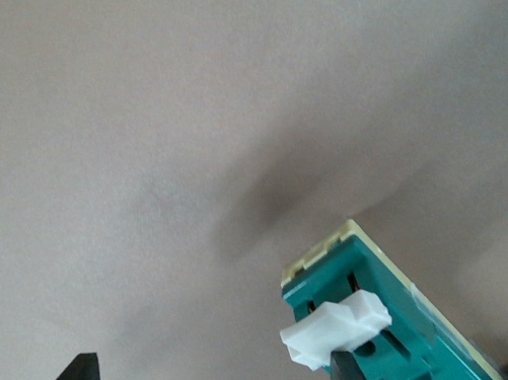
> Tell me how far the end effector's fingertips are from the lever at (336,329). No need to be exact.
About 5 cm straight-line.
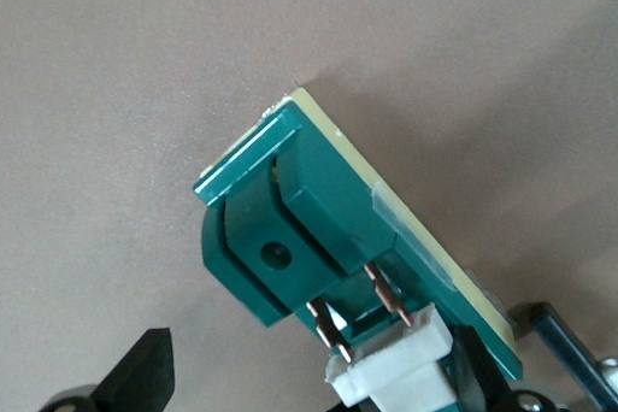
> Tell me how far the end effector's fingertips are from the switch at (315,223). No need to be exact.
About 6 cm straight-line.
